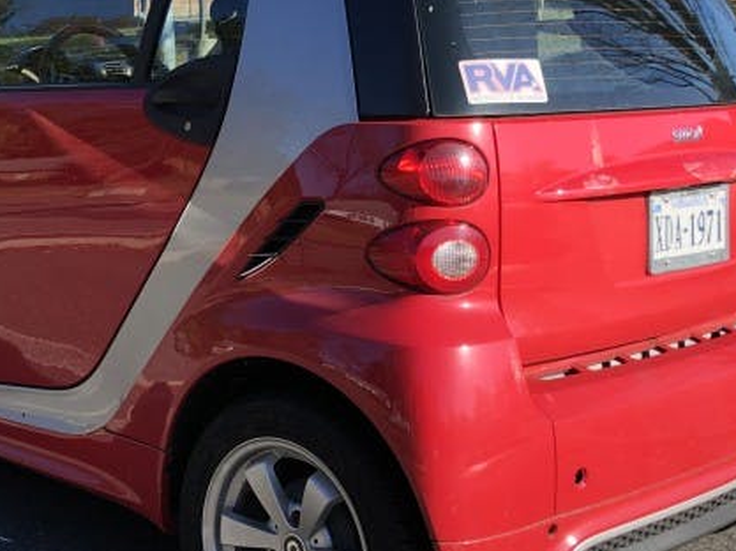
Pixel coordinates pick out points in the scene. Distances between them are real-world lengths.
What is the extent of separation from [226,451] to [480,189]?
33.9 inches

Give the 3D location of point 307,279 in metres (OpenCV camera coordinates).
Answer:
(-0.13, 0.01, 3.02)

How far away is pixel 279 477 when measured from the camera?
3.20 metres

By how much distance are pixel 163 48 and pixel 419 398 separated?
121cm

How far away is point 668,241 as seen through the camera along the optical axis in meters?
3.36

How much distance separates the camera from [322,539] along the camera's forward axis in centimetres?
310

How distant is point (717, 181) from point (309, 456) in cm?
126

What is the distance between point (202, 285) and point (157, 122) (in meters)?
0.44

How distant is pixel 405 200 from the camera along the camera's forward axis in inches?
115

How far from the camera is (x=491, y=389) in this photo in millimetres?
2887

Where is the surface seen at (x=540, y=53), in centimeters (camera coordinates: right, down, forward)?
(39, -51, 316)

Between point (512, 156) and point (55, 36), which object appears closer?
point (512, 156)

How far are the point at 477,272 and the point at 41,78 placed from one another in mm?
1531

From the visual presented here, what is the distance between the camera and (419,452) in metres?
2.83

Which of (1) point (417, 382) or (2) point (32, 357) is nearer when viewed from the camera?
(1) point (417, 382)

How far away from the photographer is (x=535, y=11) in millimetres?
3219

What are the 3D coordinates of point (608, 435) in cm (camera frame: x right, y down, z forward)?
(52, 35, 307)

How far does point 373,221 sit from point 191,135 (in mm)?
591

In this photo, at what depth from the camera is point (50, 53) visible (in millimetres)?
3781

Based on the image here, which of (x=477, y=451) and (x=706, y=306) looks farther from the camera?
(x=706, y=306)

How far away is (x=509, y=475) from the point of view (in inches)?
114
